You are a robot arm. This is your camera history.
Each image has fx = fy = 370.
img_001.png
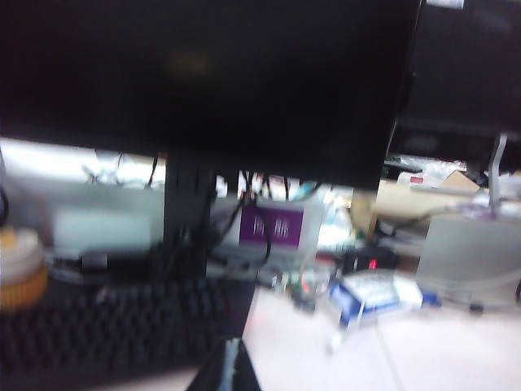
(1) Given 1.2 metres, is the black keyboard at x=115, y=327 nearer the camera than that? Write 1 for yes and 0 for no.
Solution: 1
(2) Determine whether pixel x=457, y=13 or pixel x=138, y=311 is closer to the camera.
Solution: Pixel x=138, y=311.
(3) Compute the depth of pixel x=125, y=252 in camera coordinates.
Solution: 0.650 metres.
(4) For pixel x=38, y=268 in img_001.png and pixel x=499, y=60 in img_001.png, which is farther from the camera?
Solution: Pixel x=499, y=60 in img_001.png.
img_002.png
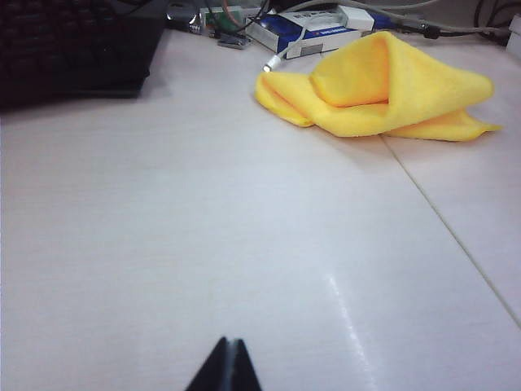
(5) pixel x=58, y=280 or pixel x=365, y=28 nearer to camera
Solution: Pixel x=58, y=280.
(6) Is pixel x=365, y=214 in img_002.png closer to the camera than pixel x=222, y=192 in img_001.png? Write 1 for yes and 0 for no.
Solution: 1
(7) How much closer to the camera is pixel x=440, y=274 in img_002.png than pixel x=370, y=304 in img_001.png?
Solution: 0.388 metres.
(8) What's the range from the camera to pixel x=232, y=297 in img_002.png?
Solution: 0.219 metres.
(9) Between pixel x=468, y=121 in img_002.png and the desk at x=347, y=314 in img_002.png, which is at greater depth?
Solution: Pixel x=468, y=121 in img_002.png.
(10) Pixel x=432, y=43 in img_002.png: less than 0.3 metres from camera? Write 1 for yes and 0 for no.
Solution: 0
